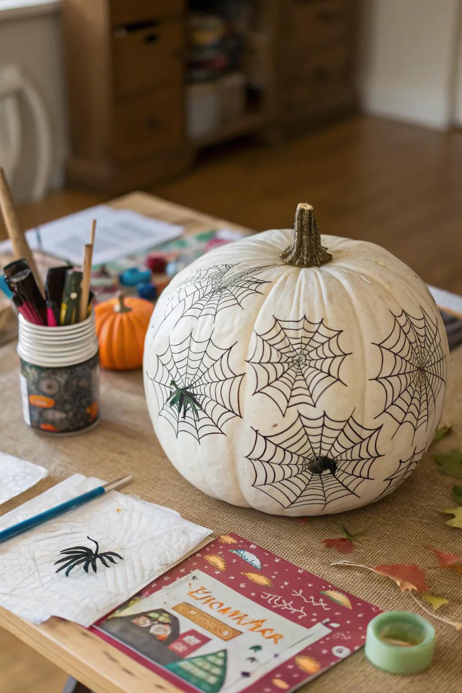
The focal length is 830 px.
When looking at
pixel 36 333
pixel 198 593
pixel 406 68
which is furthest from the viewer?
pixel 406 68

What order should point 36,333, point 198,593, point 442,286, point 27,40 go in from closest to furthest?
point 198,593 < point 36,333 < point 442,286 < point 27,40

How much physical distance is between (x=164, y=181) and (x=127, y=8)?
29.5 inches

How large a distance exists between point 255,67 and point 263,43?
0.13 m

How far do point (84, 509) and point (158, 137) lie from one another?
2.85 m

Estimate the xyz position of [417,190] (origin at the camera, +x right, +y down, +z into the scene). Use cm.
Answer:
(80, -67, 357)

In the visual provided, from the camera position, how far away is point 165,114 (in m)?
3.50

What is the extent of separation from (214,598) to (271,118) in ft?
11.6

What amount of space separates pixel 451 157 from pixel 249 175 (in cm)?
100

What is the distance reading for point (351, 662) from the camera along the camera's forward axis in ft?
2.30

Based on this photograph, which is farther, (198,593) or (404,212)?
(404,212)

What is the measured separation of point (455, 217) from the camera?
11.0 feet

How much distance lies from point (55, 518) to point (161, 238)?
0.83m

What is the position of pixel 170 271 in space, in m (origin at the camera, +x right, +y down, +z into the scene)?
(-0.11, -0.13, 1.45)

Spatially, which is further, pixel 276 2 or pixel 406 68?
pixel 406 68

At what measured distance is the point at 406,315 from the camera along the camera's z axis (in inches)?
33.4

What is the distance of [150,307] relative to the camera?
1.23 meters

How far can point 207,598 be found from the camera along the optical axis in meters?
0.77

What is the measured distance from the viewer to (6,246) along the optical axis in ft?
5.28

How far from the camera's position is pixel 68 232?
65.9 inches

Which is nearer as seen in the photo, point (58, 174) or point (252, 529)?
point (252, 529)

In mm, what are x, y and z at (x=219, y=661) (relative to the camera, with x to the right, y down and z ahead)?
(-9, 263, 692)

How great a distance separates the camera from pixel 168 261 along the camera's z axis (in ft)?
4.89
